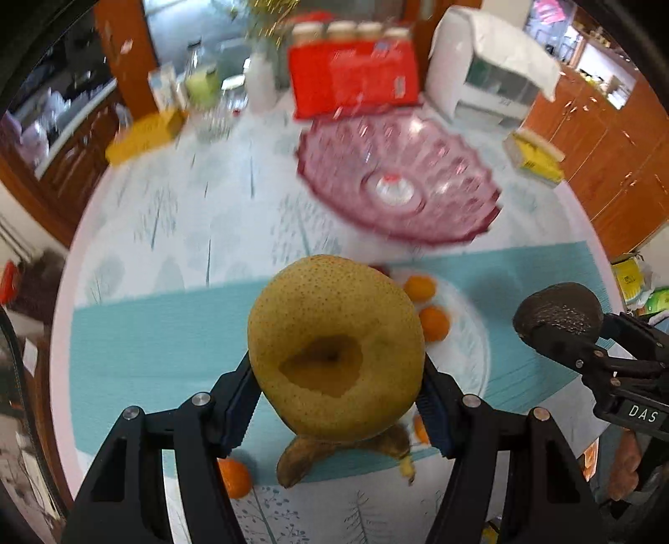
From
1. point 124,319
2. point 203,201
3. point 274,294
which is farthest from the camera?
point 203,201

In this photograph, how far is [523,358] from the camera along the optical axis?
25.6cm

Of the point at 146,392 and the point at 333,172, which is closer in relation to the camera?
the point at 146,392

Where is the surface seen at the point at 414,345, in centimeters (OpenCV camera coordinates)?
(2.6, 1.9, 7.7)

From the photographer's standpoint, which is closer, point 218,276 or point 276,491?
point 276,491

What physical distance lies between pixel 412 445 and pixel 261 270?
25.7 cm

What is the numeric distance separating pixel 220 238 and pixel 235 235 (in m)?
0.021

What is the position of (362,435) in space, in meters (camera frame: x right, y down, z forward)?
(0.010, 0.051, 0.076)

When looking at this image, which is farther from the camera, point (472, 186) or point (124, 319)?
point (472, 186)

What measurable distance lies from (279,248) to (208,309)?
0.367ft

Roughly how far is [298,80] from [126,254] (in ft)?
1.339

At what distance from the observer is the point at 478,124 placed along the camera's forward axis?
1.501ft

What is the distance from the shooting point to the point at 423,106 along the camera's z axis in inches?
19.09

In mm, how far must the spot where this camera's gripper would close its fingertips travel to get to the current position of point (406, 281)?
169

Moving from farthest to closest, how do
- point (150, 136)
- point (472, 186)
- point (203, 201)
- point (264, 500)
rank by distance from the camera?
1. point (150, 136)
2. point (203, 201)
3. point (472, 186)
4. point (264, 500)

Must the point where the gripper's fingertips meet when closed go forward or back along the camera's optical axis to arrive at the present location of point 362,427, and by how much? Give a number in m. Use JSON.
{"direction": "back", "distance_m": 0.057}

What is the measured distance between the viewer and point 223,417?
0.065 meters

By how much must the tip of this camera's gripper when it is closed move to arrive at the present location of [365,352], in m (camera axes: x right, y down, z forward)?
(0.010, -0.015, -0.058)

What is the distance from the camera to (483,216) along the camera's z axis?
26.4 centimetres

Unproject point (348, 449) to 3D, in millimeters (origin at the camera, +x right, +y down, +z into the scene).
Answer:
(15, 150, 199)

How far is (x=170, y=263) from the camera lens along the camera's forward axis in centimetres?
29.2

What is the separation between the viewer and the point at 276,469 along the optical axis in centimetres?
20.4

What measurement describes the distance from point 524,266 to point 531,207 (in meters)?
0.160

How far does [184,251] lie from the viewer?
300 millimetres

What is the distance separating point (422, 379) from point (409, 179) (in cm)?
35.1

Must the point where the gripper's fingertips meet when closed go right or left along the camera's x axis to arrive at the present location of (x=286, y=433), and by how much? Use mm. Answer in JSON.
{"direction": "left", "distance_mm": 46}

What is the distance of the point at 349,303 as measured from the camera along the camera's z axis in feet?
0.238
